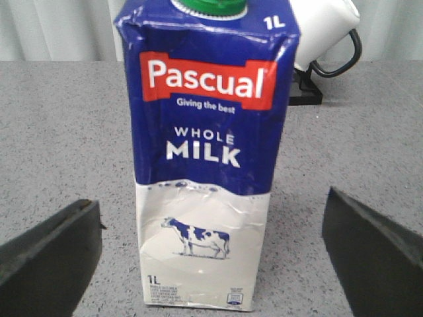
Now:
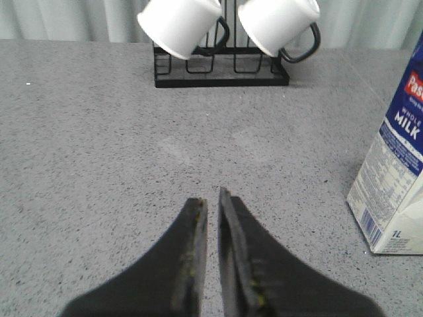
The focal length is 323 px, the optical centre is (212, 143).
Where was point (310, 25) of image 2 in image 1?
[350, 32]
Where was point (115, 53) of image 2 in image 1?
[122, 73]
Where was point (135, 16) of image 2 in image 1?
hidden
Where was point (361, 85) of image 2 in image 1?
[409, 102]
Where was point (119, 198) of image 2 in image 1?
[111, 258]
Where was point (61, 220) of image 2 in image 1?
hidden
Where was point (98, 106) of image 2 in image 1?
[96, 134]
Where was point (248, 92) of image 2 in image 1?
hidden
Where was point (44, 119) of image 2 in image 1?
[32, 151]
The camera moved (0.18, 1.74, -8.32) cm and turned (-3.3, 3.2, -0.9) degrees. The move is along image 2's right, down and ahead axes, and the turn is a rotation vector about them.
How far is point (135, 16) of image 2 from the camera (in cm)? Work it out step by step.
Match in image 1: hidden, so can't triangulate
Estimated depth ≈ 64.5 cm
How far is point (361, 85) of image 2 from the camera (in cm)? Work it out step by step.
Match in image 1: (409, 102)
Lens distortion: small
Without the rotation = (409, 102) rotated by (3.3, -3.2, 0.9) degrees = (387, 87)
Disparity in x = 387 − 361 = 26 px
Pixels from centre = 387 − 212 = 175 px
Depth = (focal length × move right − pixels from centre × move ahead) ÷ disparity = (323 × 0.18 − 175 × (-8.32)) ÷ 26 = (58.14 − (-1456)) ÷ 26 = 1514.14 ÷ 26 = 58.2 cm
